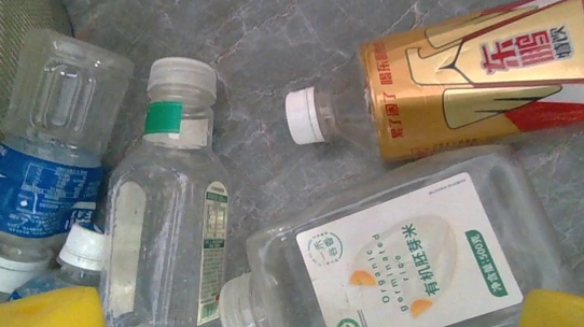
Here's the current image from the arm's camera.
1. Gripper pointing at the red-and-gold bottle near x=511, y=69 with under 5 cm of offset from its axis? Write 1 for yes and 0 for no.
0
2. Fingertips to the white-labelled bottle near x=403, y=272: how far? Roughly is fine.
About 11 cm.
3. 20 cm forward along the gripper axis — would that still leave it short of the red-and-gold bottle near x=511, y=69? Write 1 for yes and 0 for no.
0
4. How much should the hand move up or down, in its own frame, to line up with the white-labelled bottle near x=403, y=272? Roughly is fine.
Down by 6 cm.
